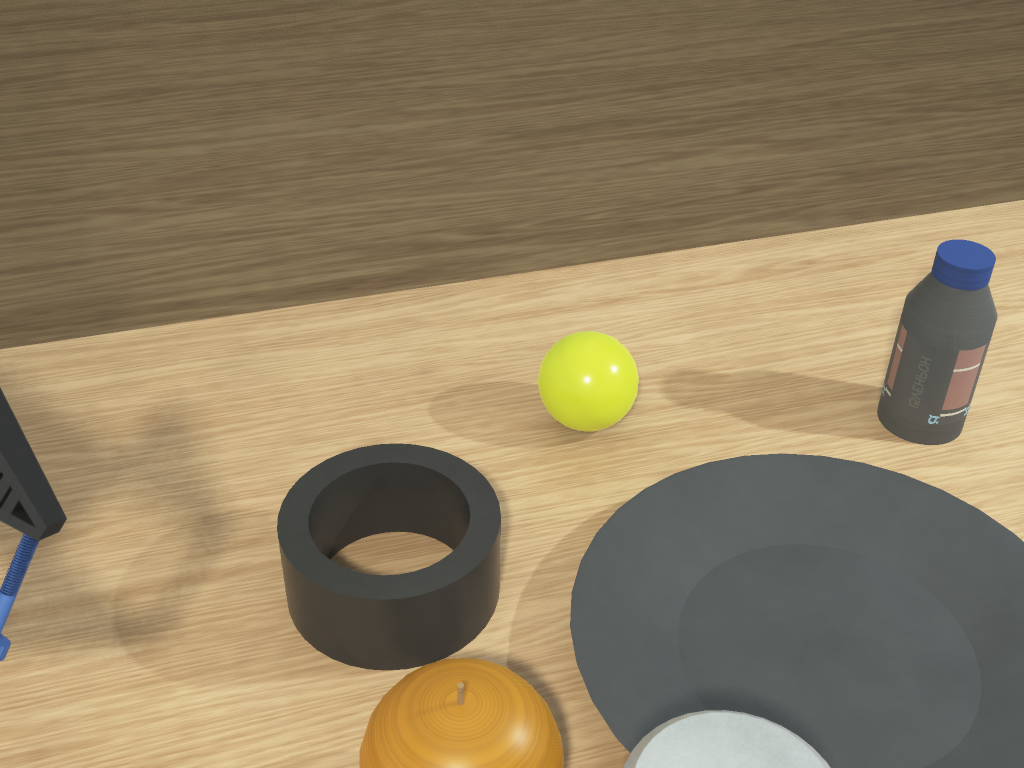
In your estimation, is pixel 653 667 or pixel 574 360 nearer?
pixel 653 667

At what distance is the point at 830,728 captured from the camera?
539 mm

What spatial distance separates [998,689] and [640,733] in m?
0.17

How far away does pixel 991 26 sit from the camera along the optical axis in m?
2.93

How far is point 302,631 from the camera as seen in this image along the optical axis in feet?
1.89

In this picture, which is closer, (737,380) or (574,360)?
(574,360)

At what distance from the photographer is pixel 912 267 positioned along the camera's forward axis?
848mm

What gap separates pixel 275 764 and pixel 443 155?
1.94 metres

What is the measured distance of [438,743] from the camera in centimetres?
45.0

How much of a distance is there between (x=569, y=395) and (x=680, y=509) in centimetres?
8.9

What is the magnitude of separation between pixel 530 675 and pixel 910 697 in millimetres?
172

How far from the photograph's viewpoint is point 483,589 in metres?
0.57

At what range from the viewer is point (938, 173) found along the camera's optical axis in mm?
2340

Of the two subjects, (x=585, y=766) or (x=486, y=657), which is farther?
(x=486, y=657)

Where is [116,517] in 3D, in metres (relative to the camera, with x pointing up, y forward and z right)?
(-0.070, 0.641, -0.207)

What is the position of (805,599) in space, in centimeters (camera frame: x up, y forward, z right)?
(-10.5, 59.8, 14.3)

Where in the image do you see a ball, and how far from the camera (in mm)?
[588, 381], 665 mm

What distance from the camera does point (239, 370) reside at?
0.74 metres
